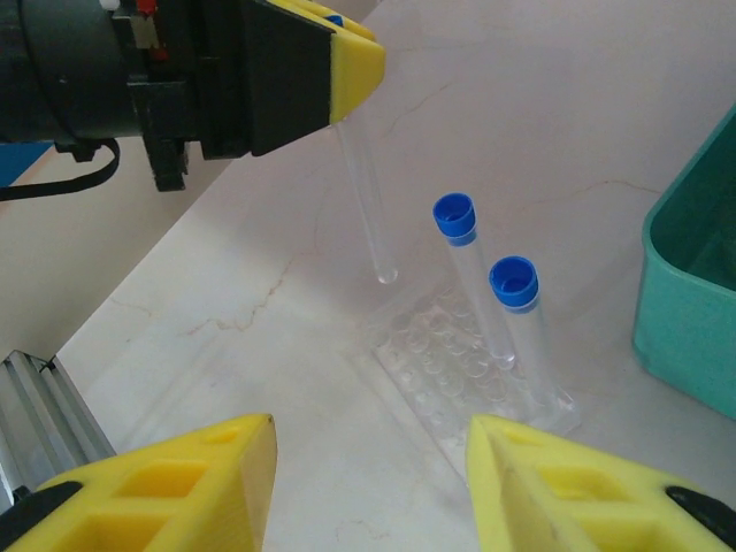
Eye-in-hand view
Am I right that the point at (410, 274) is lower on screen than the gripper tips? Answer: no
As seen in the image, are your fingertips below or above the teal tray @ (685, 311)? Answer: below
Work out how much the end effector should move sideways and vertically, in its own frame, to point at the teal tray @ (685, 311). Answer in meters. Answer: right: 0.131, down: 0.025
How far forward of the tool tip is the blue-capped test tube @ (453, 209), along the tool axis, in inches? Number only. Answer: 4.2
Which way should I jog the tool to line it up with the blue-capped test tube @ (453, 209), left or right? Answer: right
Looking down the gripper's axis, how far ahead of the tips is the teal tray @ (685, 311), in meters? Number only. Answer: 0.092
